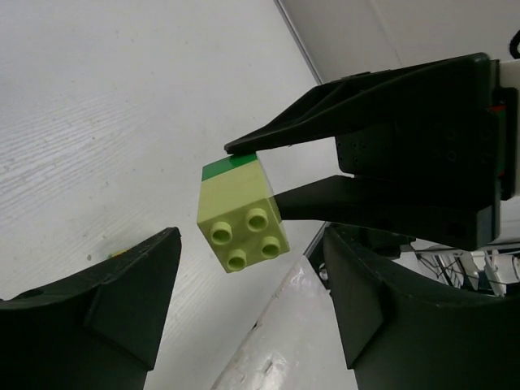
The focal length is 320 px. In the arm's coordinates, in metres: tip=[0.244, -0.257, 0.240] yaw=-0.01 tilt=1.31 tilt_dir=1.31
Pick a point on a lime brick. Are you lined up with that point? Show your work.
Lime brick: pixel (239, 221)
Spot straight below the gripper: (249, 234)
Offset right in the image ≈ -0.016 m
Offset up in the image ≈ 0.002 m
Image right, in the arm's axes = (cos(yaw), sin(yaw)) = (cos(-0.01), sin(-0.01)) = (1.000, -0.010)
Image up, in the arm's axes = (-sin(yaw), cos(yaw)) = (0.010, 1.000)
Move = offset right × image right + offset up × image up = -0.016 × (1.000, -0.010) + 0.002 × (0.010, 1.000) = (-0.016, 0.002) m
Target = tip + move = (0.244, -0.257) + (-0.016, 0.002) = (0.228, -0.255) m
Length of the move = √((-0.016)² + 0.002²) = 0.016 m
Lined up (within 0.02 m)? 0.016 < 0.02, so yes
